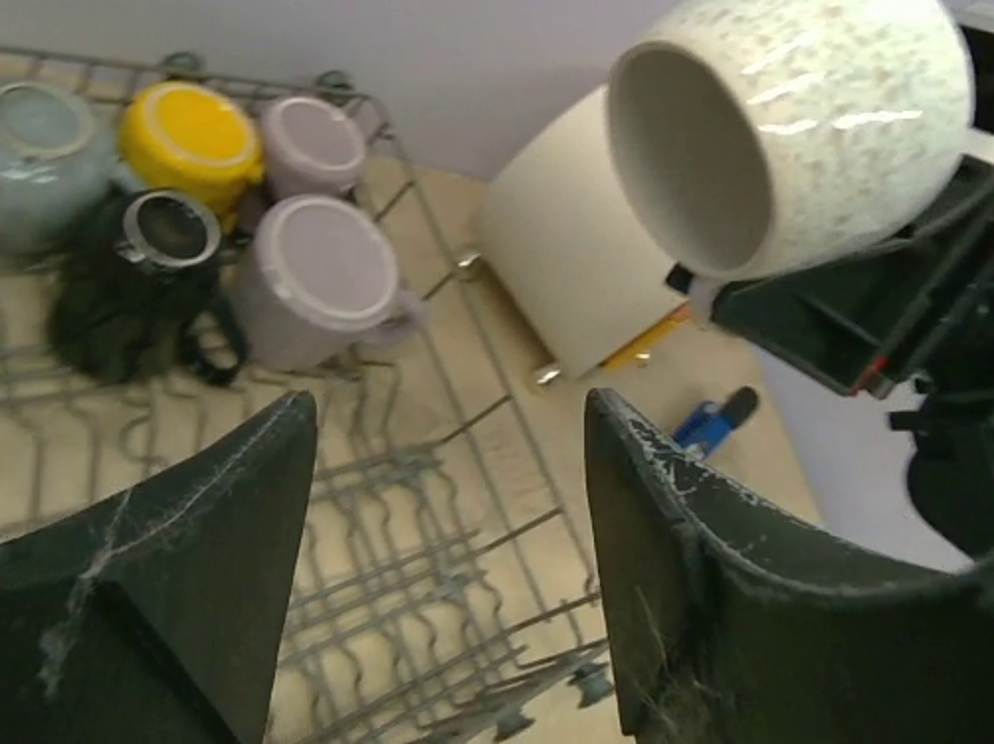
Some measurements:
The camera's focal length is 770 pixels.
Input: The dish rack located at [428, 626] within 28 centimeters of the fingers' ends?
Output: No
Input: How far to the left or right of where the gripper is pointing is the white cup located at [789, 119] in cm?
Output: Right 9 centimeters
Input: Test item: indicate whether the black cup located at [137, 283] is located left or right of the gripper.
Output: Left
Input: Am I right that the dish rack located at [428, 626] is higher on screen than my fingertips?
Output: No
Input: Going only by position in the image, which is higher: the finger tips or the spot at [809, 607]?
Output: The finger tips
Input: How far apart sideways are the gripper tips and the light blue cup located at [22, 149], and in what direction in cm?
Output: Left 24 centimeters
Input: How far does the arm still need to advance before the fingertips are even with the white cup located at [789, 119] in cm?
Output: 8 centimeters
